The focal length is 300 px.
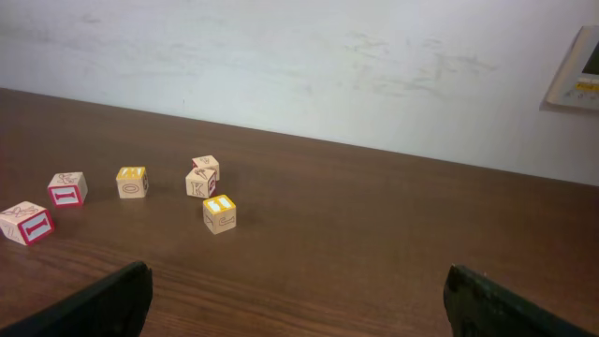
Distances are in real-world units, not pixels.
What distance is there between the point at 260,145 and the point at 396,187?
260 mm

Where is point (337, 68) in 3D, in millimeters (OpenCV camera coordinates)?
(77, -187, 576)

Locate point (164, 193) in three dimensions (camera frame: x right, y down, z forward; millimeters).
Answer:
(-184, 36, 420)

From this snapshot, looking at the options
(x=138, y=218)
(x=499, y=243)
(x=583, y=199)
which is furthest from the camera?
(x=583, y=199)

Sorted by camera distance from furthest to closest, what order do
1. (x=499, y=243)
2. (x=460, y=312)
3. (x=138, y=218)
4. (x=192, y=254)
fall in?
(x=499, y=243) > (x=138, y=218) > (x=192, y=254) > (x=460, y=312)

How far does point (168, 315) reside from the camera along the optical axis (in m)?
0.263

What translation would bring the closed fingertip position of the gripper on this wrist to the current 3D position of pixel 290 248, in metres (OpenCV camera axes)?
(-0.007, 0.059, 0.258)

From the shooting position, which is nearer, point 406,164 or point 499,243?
point 499,243

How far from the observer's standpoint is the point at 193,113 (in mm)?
668

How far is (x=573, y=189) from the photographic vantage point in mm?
572

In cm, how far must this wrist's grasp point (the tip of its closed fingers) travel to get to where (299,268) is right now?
24.5

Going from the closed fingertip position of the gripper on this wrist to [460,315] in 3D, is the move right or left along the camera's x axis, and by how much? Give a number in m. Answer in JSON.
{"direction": "right", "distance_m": 0.047}

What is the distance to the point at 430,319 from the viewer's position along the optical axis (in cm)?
28.8

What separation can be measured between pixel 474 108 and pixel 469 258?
322 mm

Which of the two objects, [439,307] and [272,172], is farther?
[272,172]

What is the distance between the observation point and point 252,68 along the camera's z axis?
1.979ft

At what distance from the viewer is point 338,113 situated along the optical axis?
0.616 m

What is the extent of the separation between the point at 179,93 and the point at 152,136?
0.129 m

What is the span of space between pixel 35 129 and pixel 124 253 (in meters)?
0.405

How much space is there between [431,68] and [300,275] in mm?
442

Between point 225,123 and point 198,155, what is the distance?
6.37 inches

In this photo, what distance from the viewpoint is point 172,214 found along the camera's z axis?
1.253 ft

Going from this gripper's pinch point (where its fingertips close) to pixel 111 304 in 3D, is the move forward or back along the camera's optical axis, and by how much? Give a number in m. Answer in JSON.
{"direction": "back", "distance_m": 0.019}

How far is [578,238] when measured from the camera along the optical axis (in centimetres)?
43.4

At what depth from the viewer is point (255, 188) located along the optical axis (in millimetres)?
455

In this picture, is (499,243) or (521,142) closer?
(499,243)

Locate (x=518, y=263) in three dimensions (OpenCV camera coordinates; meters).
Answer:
(0.274, 0.119, 0.372)
